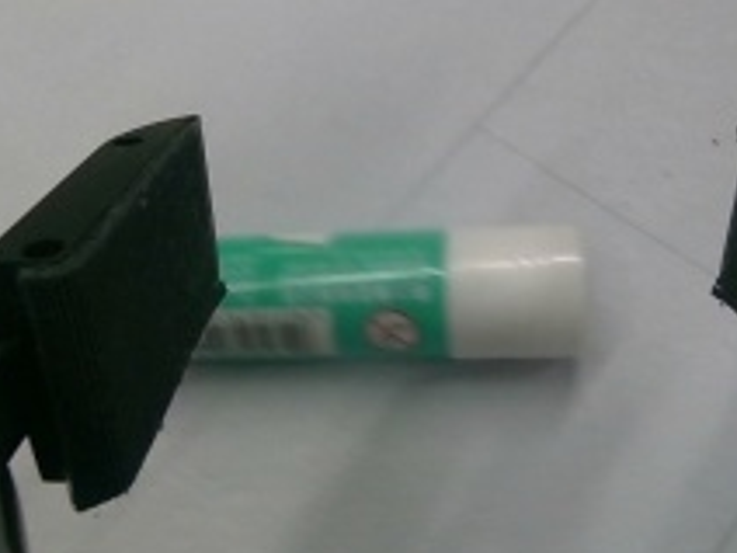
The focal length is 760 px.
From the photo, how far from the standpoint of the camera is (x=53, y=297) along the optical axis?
73 mm

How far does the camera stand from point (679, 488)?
140 mm

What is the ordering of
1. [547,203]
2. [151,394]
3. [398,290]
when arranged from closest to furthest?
[151,394], [398,290], [547,203]

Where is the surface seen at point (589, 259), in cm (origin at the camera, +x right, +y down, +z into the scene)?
(4.8, -0.4, 16.1)

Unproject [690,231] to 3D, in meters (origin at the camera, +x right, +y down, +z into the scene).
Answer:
(0.070, -0.010, 0.159)

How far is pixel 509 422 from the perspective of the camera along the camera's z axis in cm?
15.1

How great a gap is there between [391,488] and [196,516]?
3.9 cm

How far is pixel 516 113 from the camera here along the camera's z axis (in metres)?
0.179

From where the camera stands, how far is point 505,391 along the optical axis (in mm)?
153

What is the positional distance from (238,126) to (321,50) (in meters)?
0.030

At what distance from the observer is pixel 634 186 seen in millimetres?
166

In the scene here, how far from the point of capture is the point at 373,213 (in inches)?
6.87

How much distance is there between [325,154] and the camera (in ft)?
0.601

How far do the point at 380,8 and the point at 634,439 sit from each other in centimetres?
12.6

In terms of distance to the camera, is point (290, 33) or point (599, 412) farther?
point (290, 33)

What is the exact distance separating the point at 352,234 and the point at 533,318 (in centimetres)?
3.9

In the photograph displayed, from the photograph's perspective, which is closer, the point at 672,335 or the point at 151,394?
the point at 151,394

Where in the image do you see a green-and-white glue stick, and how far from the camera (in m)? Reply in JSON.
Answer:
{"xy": [394, 293], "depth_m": 0.142}
